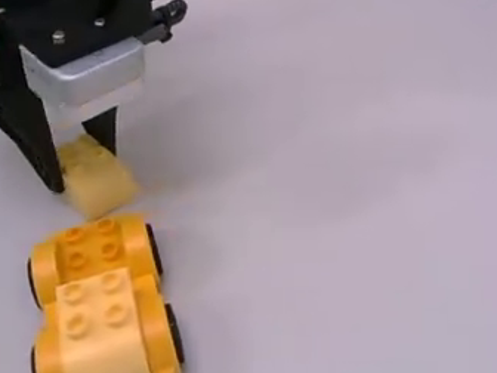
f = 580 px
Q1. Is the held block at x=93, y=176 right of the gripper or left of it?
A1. Left, as far as I can tell.

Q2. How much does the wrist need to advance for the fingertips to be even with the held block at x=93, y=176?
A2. About 8.1 in, forward only.

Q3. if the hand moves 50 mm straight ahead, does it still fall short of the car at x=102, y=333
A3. Yes

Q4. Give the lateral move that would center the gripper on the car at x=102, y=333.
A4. Approximately 2.3 in left.

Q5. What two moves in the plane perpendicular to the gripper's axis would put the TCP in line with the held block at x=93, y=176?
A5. You'd move 3.5 in left and 4.2 in down.

